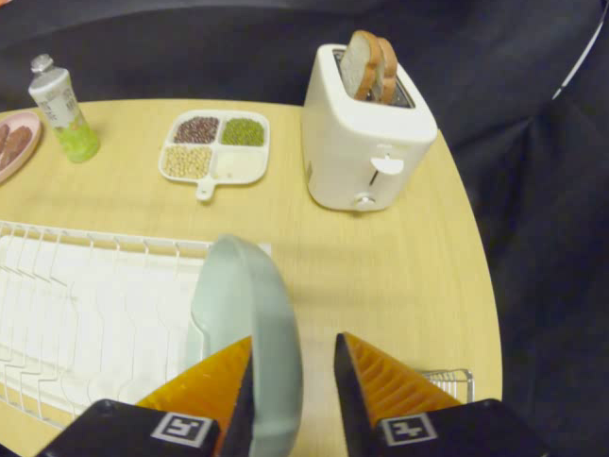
range to the spot at (75, 76): 45 cm
the spot at (359, 12) z-depth: 42 cm
range the spot at (243, 8) to the spot at (469, 261): 63 cm
the spot at (469, 261) vs the spot at (520, 383) nearer: the spot at (469, 261)
the spot at (376, 431) observed depth: 7 cm
